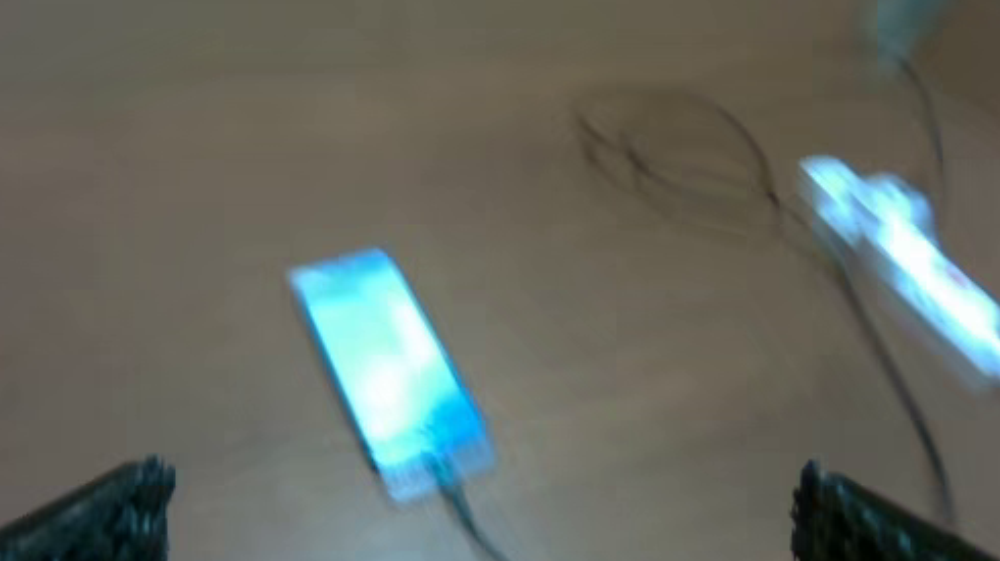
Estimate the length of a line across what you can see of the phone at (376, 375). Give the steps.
Real size ≈ 7.2 cm
Opposite edges: (341, 392), (441, 346)
Apparent size = √((441 − 341)² + (392 − 346)²) = 110 px
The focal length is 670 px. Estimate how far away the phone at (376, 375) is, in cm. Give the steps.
Distance = focal length × real size / apparent size = 670 × 7.2 / 110 = 43.9 cm
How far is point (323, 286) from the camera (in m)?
0.467
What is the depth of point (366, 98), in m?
0.635
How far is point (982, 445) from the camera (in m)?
0.497
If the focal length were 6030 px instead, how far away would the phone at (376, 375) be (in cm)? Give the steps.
Distance = focal length × real size / apparent size = 6030 × 7.2 / 110 = 394.7 cm
